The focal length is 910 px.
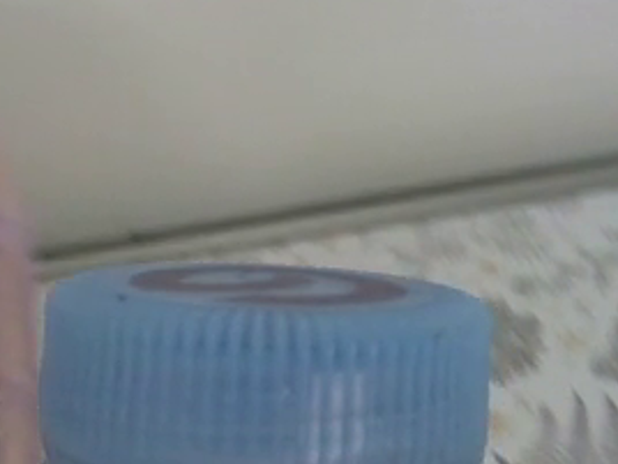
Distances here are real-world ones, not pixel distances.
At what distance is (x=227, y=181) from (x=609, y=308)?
10.48 inches

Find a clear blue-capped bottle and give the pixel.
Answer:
(261, 405)

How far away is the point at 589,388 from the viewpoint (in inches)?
22.44

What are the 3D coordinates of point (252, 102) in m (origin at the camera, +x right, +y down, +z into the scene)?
(-0.037, -0.081, 0.593)

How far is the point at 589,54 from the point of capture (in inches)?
25.00

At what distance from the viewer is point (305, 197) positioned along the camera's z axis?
26.71 inches

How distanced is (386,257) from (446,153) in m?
0.10

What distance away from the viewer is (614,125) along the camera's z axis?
2.299ft

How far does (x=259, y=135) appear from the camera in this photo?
2.021ft

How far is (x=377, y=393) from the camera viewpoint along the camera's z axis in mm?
62

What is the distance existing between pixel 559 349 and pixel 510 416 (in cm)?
5.9

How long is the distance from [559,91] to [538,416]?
23.0cm

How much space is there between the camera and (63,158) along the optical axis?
0.59 meters

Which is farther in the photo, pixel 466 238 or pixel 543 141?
pixel 543 141

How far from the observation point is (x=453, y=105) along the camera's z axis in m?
0.64

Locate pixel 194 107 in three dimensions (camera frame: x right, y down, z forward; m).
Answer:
(-0.073, -0.078, 0.584)
